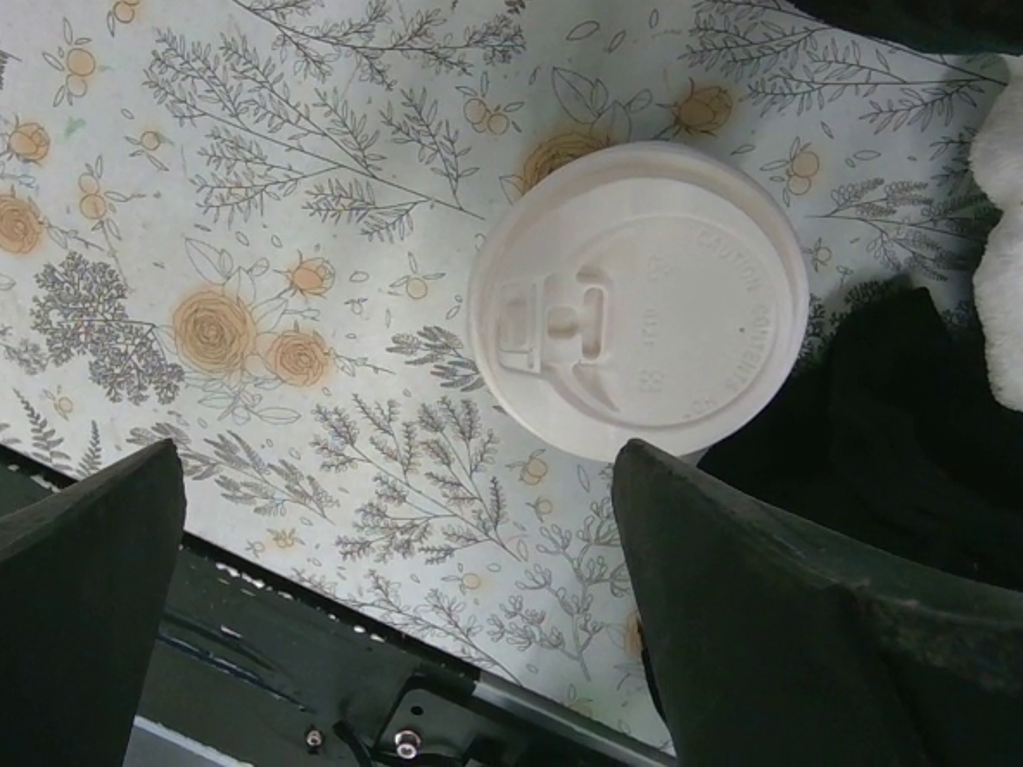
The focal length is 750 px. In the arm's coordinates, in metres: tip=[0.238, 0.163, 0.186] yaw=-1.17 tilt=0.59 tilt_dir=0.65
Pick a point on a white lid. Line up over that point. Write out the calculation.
White lid: at (640, 273)
Where the gripper would land: (470, 277)
Error right in the picture ~ 0.053 m
Error up in the picture ~ 0.025 m
Picture right, in the arm's axes = (cos(yaw), sin(yaw)) = (cos(-1.17), sin(-1.17)) = (0.390, -0.921)
Picture up, in the arm's axes = (-sin(yaw), cos(yaw)) = (0.921, 0.390)
Move = error right * picture right + error up * picture up = 0.053 * (0.390, -0.921) + 0.025 * (0.921, 0.390) = (0.044, -0.039) m
New position = tip + move = (0.238, 0.163) + (0.044, -0.039) = (0.282, 0.124) m
Length of the move = sqrt(0.044**2 + (-0.039)**2) = 0.059 m
Lined up to begin with (within 0.02 m)? 0.059 >= 0.02, so no
